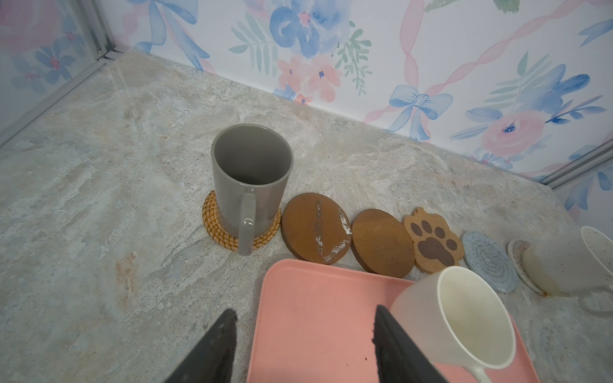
Compared with the fingertips, the grey mug sits off to the side by 5.6 centimetres left.
To reach the grey-blue woven coaster at pixel (x=488, y=261), the hand has to go right.
Depth-wise, along the approach, the grey mug lies in front of the fingers by 18.9 centimetres.
With respect to the gripper tips, the lateral displacement of the paw coaster at pixel (x=439, y=249) is 23.9 centimetres right.
To line the gripper up with the grey mug in its own frame, it must move 1.2 centimetres up.
The range from the camera to the grey-blue woven coaster at pixel (x=488, y=261) is 38.5 centimetres.
